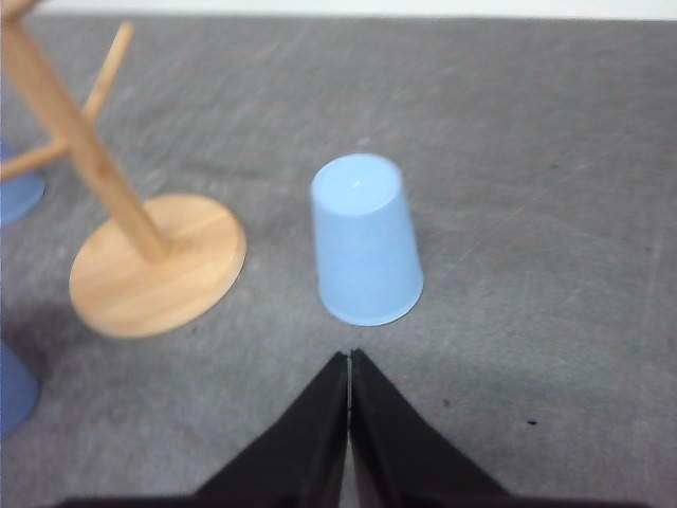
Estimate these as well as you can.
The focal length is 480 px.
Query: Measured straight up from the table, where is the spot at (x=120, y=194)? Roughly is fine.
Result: about 9 centimetres
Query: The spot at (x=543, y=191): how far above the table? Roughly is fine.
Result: about 0 centimetres
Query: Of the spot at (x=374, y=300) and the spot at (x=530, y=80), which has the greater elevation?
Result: the spot at (x=374, y=300)
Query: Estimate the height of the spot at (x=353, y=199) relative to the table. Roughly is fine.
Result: about 11 centimetres
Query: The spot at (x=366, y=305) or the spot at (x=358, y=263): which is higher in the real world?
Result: the spot at (x=358, y=263)
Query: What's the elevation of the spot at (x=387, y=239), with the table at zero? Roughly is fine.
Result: about 8 centimetres
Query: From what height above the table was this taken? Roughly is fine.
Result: about 31 centimetres
